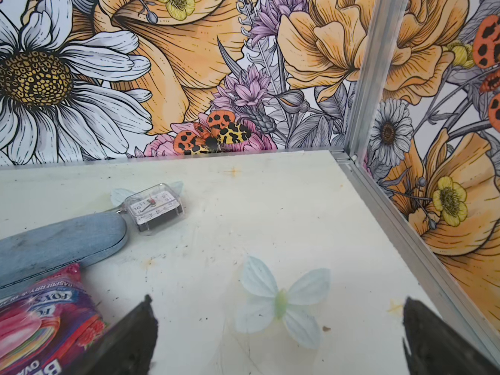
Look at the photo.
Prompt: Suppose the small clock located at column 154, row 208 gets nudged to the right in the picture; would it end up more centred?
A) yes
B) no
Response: A

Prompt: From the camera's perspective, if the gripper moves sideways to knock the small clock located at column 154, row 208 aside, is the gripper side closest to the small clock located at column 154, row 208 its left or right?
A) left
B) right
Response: A

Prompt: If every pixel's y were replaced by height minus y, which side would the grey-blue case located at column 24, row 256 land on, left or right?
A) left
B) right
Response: A

